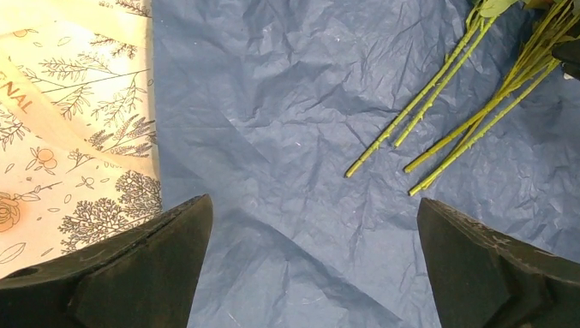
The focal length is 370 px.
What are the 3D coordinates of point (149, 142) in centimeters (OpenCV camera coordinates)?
(-11.7, -1.8, 31.9)

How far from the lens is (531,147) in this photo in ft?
1.374

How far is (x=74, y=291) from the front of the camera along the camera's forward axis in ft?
0.234

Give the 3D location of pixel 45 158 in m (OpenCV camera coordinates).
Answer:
(-0.188, -0.004, 0.298)

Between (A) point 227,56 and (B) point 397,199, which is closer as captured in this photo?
(A) point 227,56

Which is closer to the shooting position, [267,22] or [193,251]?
[193,251]

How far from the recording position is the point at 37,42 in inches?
11.91

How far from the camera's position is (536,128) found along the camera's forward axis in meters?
0.428

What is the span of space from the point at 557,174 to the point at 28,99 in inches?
21.62

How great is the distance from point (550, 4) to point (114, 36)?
0.494 m

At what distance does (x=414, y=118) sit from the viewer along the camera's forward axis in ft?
1.242

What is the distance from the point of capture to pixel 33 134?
297mm

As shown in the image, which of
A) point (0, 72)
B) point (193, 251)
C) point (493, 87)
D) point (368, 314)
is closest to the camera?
point (193, 251)

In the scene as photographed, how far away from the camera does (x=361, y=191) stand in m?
0.365

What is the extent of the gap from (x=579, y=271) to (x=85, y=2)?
36.7 centimetres

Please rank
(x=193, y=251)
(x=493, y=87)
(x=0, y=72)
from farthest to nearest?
(x=493, y=87) → (x=0, y=72) → (x=193, y=251)

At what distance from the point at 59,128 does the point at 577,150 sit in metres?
0.566

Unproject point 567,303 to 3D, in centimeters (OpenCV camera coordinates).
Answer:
(4.6, 2.3, 5.7)

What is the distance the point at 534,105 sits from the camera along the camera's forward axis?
43.3 centimetres

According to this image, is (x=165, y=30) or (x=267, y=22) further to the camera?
(x=267, y=22)

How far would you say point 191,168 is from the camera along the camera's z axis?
324 millimetres

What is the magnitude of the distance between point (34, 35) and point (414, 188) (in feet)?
1.186

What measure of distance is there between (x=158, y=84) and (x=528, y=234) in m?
0.423
